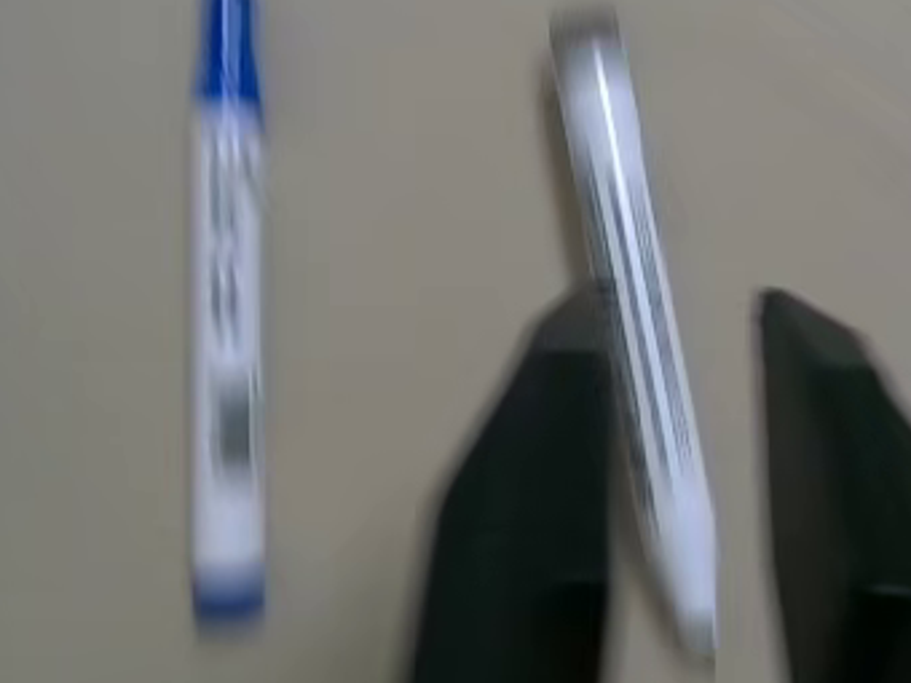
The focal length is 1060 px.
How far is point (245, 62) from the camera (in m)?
0.221
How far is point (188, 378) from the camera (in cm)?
22.2
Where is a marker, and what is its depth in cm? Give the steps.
Pixel: (596, 89)
Edges: (581, 16), (702, 655)
Apparent size = sqrt((702 - 581)^2 + (655 - 16)^2) = 650 px
True size ≈ 12.9 cm
Depth = focal length * true size / apparent size = 1060 * 12.9 / 650 = 21.0 cm
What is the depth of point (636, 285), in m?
0.200
